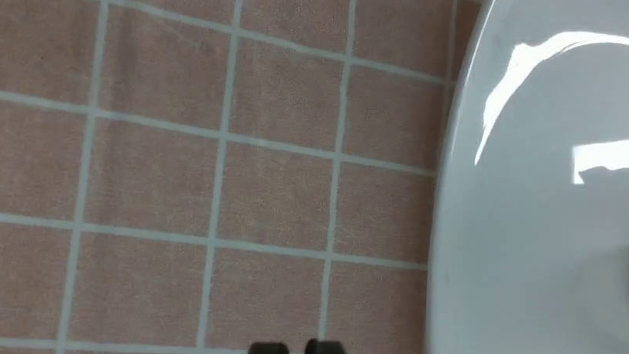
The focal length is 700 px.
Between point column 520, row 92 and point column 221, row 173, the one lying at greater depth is point column 520, row 92.
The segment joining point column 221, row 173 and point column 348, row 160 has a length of 5.5cm.
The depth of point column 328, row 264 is 27.8cm.
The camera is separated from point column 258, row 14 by 27.2cm.
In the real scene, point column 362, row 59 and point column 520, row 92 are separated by 7.2cm, point to point.
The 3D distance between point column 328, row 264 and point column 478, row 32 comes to 11.1cm.
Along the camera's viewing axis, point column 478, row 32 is 29.1cm out.
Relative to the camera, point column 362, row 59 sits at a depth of 29.1cm.
